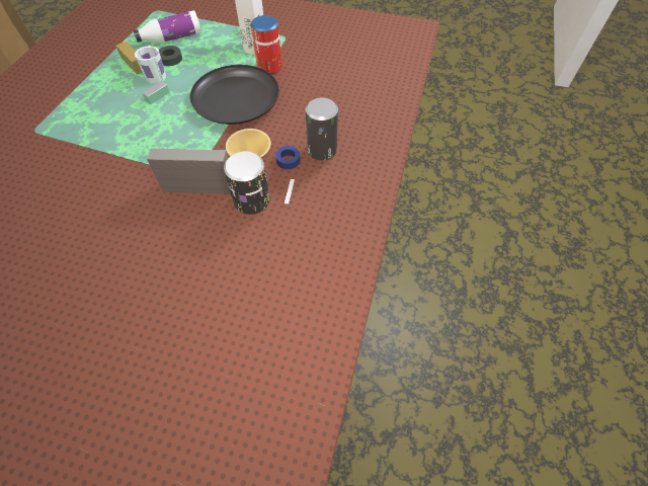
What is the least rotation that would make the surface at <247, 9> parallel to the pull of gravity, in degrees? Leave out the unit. 0
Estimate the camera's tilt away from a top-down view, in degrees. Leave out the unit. 32
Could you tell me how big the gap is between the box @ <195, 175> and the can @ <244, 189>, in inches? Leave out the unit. 0.4
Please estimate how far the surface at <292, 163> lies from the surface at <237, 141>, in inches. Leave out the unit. 5.1
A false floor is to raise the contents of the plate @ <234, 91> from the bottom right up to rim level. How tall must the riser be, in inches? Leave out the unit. 0.7
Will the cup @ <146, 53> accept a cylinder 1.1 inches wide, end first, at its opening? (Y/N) Y.
